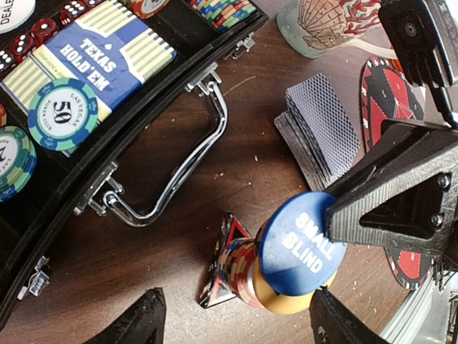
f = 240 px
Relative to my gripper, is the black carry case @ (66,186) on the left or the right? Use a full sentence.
In this image, the black carry case @ (66,186) sits on the gripper's left.

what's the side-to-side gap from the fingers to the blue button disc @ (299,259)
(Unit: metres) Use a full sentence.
With respect to the gripper tips, the lateral displacement of the blue button disc @ (299,259) is 0.026 m to the right.

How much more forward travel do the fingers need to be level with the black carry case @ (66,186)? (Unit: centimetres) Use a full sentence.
The fingertips would draw even with the black carry case @ (66,186) after a forward move of 1.4 cm.

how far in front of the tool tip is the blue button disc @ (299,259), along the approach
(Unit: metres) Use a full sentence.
Only counting the approach direction, the blue button disc @ (299,259) is forward of the fingertip plane by 0.010 m.

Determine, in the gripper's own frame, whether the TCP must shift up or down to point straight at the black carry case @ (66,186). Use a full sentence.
In gripper coordinates, pointing straight at the black carry case @ (66,186) requires the gripper to move up.

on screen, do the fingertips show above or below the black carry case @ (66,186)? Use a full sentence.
In the camera image, the fingertips are below the black carry case @ (66,186).

